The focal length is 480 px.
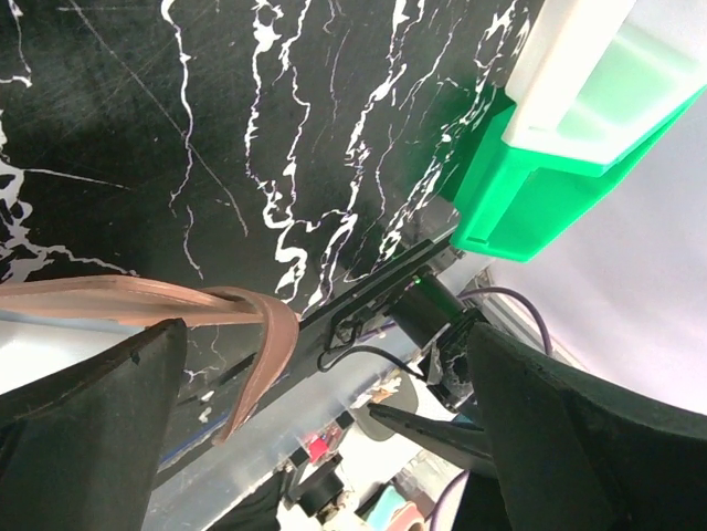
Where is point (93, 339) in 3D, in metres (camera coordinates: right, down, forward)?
(-0.097, 0.027, 0.173)

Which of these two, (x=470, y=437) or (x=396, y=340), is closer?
(x=470, y=437)

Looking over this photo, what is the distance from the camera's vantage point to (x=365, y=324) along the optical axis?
469 mm

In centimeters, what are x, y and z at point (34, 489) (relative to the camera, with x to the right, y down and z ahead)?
(-4.9, 3.5, 7.0)

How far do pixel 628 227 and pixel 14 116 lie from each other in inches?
25.00

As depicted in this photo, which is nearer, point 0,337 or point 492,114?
point 0,337

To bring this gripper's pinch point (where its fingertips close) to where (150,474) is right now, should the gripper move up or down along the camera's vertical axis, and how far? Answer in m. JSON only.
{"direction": "down", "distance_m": 0.034}

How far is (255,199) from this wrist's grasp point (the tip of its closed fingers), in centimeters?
8.8

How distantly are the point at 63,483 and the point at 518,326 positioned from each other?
0.727m

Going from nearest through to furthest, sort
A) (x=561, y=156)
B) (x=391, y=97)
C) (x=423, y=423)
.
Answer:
(x=423, y=423) → (x=391, y=97) → (x=561, y=156)

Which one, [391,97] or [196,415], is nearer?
[391,97]

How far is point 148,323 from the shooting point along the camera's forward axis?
0.151m

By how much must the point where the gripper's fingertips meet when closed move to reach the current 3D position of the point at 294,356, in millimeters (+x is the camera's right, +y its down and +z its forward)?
(-44, 62, 274)

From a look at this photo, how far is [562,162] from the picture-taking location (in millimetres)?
311

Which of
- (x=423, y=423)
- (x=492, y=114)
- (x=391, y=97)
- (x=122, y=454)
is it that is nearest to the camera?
(x=122, y=454)

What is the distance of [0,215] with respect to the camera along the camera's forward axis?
13.0 centimetres

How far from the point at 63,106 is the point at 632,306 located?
2.280 feet

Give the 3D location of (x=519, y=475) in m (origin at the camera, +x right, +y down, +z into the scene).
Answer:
(0.037, 0.047, 0.109)

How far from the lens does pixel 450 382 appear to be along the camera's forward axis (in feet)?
1.405

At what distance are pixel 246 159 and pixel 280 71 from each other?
0.038 meters

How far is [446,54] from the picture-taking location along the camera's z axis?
9.42 inches

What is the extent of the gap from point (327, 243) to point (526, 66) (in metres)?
0.162

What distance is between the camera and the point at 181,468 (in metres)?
0.427

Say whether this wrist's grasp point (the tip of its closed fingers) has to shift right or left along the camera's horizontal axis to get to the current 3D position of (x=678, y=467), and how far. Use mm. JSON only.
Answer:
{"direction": "right", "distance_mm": 49}

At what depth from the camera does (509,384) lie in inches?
4.49

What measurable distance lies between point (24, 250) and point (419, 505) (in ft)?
8.086

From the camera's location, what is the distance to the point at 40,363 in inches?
6.48
